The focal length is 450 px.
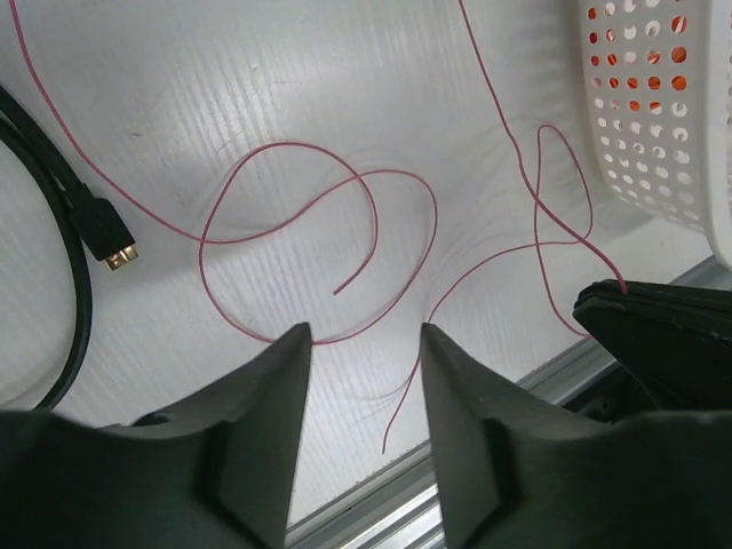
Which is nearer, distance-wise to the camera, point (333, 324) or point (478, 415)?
point (478, 415)

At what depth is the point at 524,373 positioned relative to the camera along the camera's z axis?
0.313 m

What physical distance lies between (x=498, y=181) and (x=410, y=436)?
164 millimetres

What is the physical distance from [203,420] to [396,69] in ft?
0.599

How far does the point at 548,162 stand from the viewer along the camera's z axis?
0.262 m

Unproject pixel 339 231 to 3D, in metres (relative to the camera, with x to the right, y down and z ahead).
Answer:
(-0.014, -0.024, 0.217)

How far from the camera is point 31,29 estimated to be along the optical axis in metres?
0.146

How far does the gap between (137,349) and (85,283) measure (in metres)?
0.036

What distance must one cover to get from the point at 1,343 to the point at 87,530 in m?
0.173

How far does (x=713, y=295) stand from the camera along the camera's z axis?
0.120 meters

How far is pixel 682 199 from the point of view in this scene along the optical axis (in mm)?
218

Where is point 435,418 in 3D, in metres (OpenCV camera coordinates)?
(0.018, 0.038, 0.124)

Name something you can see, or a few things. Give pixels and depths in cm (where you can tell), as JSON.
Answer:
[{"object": "black cord", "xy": [105, 229]}, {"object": "white basket", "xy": [646, 137], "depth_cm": 21.8}]

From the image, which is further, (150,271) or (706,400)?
(150,271)

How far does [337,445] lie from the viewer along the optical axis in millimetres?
259

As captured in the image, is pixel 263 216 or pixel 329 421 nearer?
pixel 263 216

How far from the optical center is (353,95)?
7.86 inches

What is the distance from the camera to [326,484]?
10.42 inches
